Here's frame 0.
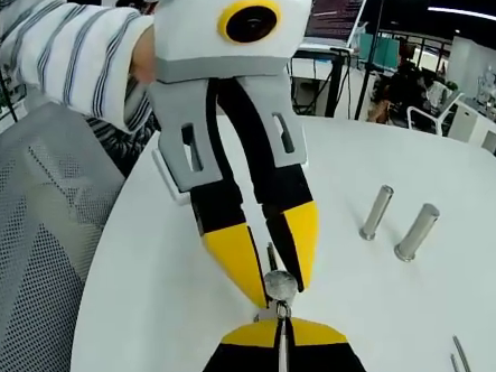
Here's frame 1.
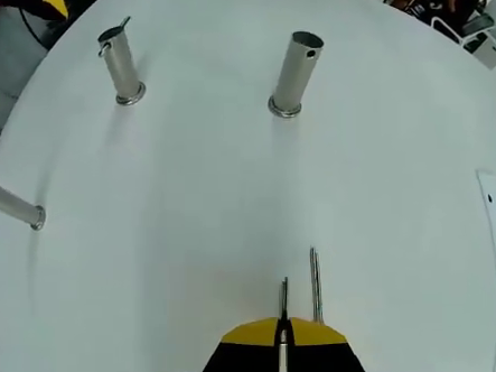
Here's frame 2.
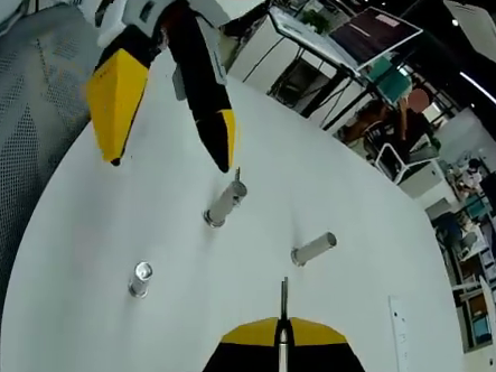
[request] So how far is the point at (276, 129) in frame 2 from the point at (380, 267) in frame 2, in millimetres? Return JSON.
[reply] {"estimate_mm": 355}
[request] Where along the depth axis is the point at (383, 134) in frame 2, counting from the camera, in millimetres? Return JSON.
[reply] {"estimate_mm": 1923}
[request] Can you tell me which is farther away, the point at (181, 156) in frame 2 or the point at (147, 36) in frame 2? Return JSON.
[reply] {"estimate": "point at (181, 156) in frame 2"}
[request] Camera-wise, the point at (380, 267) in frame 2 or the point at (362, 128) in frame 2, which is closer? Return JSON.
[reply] {"estimate": "point at (380, 267) in frame 2"}
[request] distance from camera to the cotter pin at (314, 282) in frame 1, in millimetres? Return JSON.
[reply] {"estimate_mm": 129}
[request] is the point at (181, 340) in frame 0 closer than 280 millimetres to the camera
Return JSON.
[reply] {"estimate": true}
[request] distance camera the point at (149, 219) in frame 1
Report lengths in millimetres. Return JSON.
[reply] {"estimate_mm": 137}
